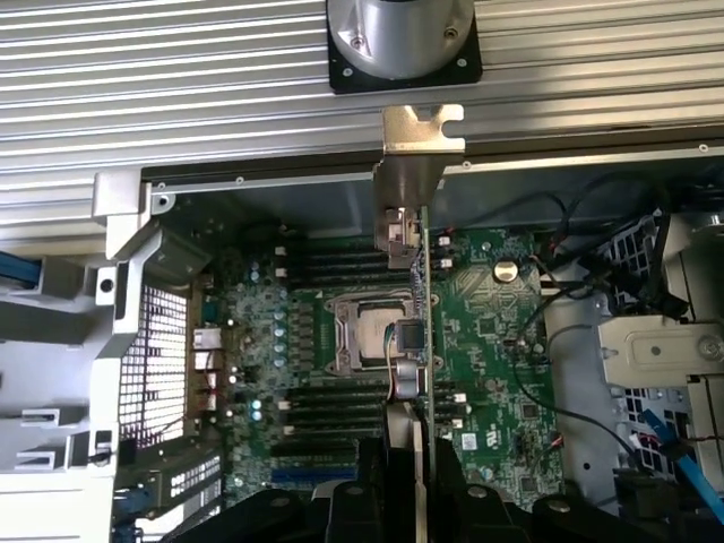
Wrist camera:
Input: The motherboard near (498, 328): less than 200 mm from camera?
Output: no
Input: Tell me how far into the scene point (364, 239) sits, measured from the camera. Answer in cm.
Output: approx. 41.3 cm
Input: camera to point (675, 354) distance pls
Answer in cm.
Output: approx. 29.8 cm
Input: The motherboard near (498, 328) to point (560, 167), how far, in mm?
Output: approx. 167 mm
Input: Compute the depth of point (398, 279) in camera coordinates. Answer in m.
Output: approx. 0.404 m
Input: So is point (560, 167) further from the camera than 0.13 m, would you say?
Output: yes
